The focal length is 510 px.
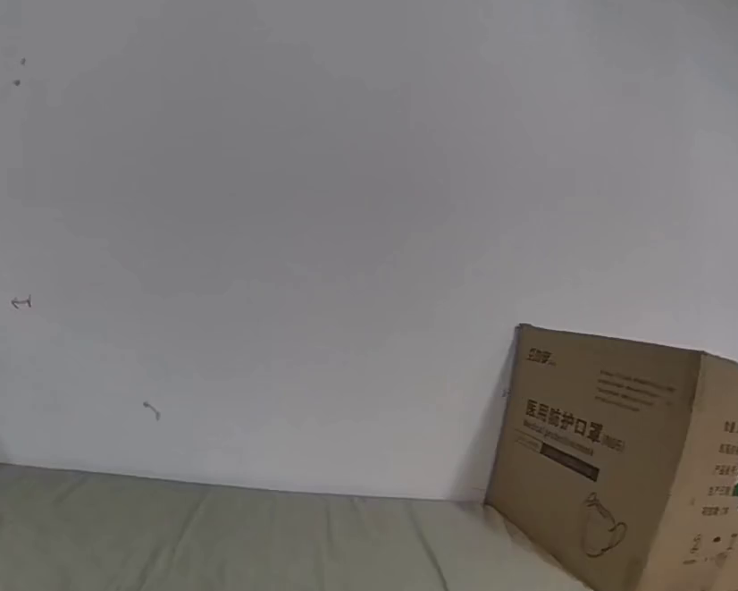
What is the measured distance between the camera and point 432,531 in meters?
1.05

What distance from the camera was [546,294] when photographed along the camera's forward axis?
1420 millimetres

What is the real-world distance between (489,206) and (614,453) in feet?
2.27

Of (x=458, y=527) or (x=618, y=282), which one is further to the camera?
(x=618, y=282)

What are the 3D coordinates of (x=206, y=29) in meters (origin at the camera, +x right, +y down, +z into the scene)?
(-0.349, -0.673, 1.125)

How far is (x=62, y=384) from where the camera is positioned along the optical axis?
3.268 ft

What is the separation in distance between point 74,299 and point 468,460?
1091 millimetres

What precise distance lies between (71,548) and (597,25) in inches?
81.06

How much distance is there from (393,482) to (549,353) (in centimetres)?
51.8

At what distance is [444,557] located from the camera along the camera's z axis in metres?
0.92

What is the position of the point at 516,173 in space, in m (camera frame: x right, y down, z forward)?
(0.418, -0.344, 1.391)

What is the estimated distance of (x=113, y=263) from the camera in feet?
3.43

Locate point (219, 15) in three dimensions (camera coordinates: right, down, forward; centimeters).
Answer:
(-31.9, -71.6, 113.6)

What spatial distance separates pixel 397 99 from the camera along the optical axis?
4.194 ft

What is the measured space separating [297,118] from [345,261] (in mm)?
364

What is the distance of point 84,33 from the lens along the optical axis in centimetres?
102.7

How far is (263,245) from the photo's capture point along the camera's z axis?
1158mm

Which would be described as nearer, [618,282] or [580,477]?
[580,477]

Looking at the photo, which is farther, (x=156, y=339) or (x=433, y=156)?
(x=433, y=156)

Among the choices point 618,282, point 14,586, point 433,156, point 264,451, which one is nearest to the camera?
point 14,586

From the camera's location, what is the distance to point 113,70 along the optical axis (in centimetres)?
105.0

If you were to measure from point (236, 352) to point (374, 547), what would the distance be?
534 millimetres

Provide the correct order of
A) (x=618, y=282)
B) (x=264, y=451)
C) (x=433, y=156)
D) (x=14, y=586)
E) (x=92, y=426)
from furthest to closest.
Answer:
(x=618, y=282) > (x=433, y=156) > (x=264, y=451) > (x=92, y=426) > (x=14, y=586)
